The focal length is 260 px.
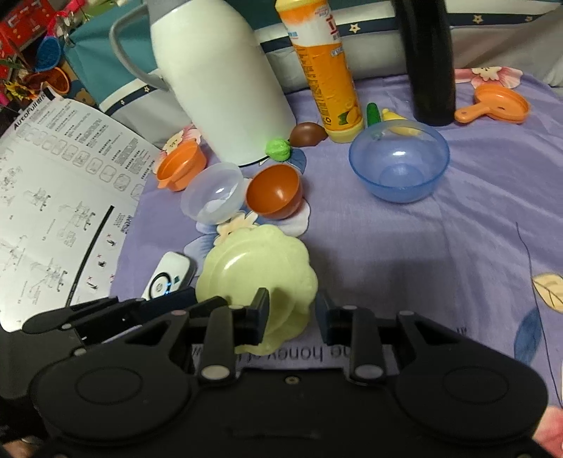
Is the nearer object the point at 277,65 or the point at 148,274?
the point at 148,274

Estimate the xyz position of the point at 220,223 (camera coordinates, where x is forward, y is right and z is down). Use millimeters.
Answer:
(334, -93, -11)

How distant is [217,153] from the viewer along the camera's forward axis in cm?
38.8

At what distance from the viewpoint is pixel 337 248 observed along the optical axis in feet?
0.826

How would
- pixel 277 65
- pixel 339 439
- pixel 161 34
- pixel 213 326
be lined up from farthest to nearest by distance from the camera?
pixel 277 65 > pixel 161 34 > pixel 213 326 > pixel 339 439

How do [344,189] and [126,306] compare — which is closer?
[126,306]

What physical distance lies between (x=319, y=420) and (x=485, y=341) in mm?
191

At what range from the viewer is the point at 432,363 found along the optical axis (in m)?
0.054

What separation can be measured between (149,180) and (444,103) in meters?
0.532

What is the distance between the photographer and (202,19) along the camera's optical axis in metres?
0.217

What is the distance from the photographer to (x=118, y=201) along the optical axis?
46.7 cm

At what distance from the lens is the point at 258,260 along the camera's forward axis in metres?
0.175

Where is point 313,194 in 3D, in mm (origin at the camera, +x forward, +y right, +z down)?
(302, 26, -44)

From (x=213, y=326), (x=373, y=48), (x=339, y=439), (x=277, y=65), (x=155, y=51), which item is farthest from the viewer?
(x=277, y=65)

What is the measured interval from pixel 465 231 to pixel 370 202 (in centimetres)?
10.4

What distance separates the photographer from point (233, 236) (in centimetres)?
18.4

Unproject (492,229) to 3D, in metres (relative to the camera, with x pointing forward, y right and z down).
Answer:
(0.194, 0.191, -0.002)

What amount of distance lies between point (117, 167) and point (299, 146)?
43.2 cm

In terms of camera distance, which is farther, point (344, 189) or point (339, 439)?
point (344, 189)

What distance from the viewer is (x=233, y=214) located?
32.1cm

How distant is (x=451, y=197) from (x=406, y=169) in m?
0.064

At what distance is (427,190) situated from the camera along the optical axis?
219 mm

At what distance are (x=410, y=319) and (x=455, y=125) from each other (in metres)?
0.311
